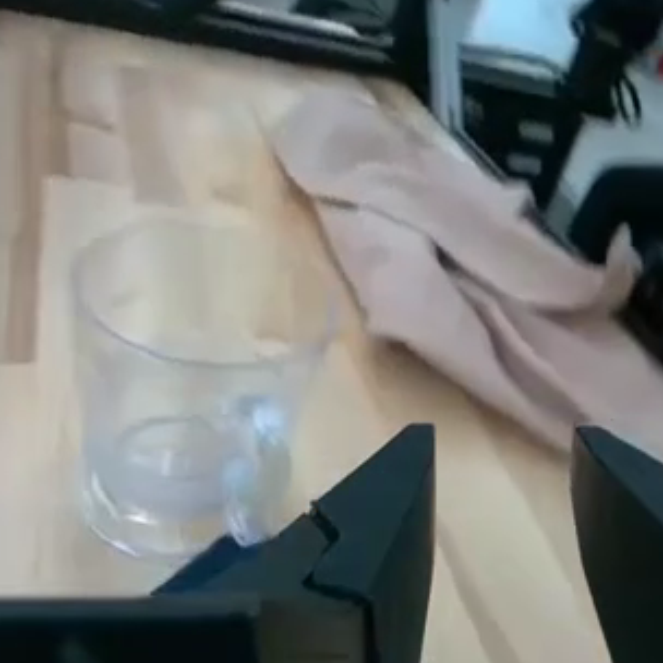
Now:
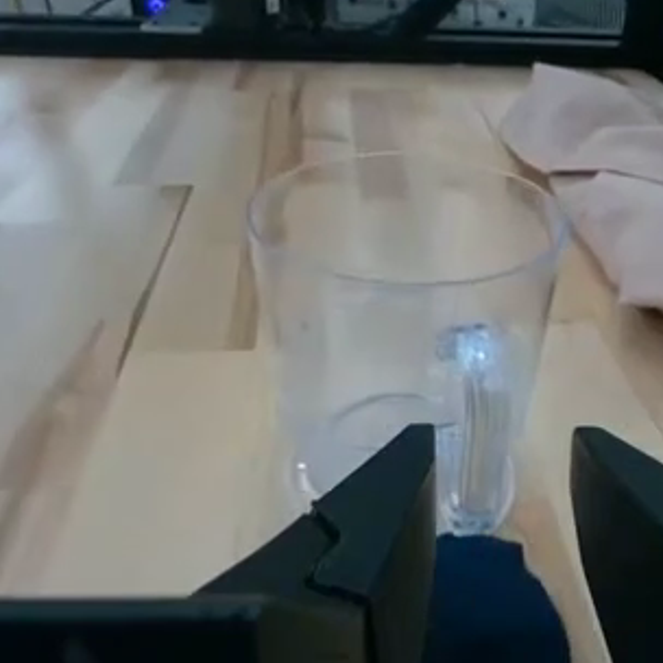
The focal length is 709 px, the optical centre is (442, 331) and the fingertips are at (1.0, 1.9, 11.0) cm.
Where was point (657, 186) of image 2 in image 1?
[406, 228]
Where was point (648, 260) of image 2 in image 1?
[394, 297]
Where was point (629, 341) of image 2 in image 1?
[371, 357]
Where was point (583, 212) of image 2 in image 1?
[343, 243]
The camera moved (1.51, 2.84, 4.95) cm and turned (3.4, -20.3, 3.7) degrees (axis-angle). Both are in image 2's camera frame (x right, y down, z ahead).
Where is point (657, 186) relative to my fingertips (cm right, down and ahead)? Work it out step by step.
Same point in image 1: (406, 228)
Lens distortion: small
Without the rotation = (406, 228) rotated by (-3.4, 20.3, -3.7) degrees = (658, 262)
Shift in y = 262 - 186 = 76 px
Pixels from centre = 262 - 331 = -69 px
Depth = (focal length * move down - pixels from centre * move ahead) / shift = (709 * 2.84 - (-69) * 4.95) / 76 = (2013.56 - (-341.55)) / 76 = 2355.11 / 76 = 31.0 cm
Right of the camera = (x - centre x) * depth / focal length = (657 - 442) * 31.0 / 709 = 9.4 cm
Down from the camera = (y - centre y) * depth / focal length = (186 - 331) * 31.0 / 709 = -6.3 cm
From the fingertips = (right, down, depth) - fingertips = (9.4, -6.3, 31.0) - (1.0, 1.9, 11.0) = (8.4, -8.2, 20.0) cm
If I closed now, would that point be between the fingertips? no
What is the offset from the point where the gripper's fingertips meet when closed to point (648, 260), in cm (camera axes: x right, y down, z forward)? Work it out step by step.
Same point in image 1: (394, 297)
Lens distortion: small
Without the rotation = (394, 297) rotated by (-3.4, 20.3, -3.7) degrees = (650, 334)
Shift in y = 334 - 260 = 74 px
Pixels from centre = 334 - 331 = 3 px
Depth = (focal length * move down - pixels from centre * move ahead) / shift = (709 * 2.84 - 3 * 4.95) / 74 = (2013.56 - 14.85) / 74 = 1998.71 / 74 = 27.0 cm
Right of the camera = (x - centre x) * depth / focal length = (648 - 442) * 27.0 / 709 = 7.8 cm
Down from the camera = (y - centre y) * depth / focal length = (260 - 331) * 27.0 / 709 = -2.7 cm
From the fingertips = (right, down, depth) - fingertips = (7.8, -2.7, 27.0) - (1.0, 1.9, 11.0) = (6.8, -4.6, 16.0) cm
If I closed now, would that point be between the fingertips? no
